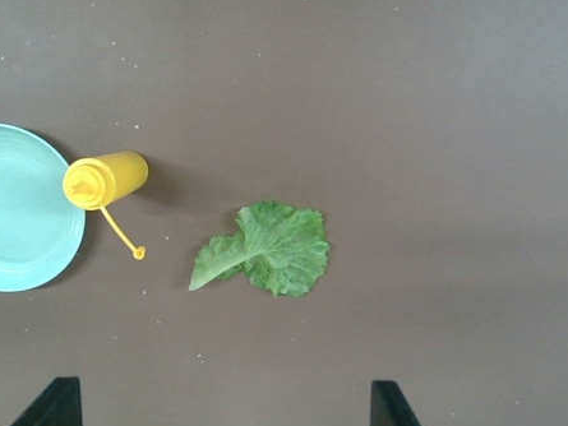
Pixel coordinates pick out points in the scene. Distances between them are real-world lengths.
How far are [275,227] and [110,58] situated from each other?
27.0cm

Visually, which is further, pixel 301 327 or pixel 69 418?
pixel 301 327

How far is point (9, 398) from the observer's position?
62.7 centimetres

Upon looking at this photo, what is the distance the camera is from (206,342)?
623 millimetres

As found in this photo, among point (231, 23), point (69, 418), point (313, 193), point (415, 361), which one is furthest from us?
point (415, 361)

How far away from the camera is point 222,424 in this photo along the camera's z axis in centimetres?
64.5

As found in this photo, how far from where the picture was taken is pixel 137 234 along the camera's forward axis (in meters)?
0.592

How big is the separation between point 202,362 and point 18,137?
0.351m

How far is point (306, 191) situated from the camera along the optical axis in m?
0.591

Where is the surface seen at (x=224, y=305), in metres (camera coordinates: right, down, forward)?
(-0.075, 0.115, 0.614)

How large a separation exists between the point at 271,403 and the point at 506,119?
455 mm

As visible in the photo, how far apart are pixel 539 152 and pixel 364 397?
1.221 ft

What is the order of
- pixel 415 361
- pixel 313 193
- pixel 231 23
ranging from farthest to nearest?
pixel 415 361 > pixel 313 193 > pixel 231 23

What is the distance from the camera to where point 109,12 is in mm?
541

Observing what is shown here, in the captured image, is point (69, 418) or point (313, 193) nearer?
point (69, 418)

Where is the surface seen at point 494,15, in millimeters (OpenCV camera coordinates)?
(236, -222, 560)

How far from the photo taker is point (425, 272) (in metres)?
0.615

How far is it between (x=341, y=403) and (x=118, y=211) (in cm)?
37.6

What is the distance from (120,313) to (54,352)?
104 mm

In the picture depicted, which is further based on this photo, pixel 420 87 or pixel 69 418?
pixel 420 87

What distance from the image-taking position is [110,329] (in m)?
0.614

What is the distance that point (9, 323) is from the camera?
0.607 metres

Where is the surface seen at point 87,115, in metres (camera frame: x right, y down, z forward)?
(-0.228, -0.113, 0.562)
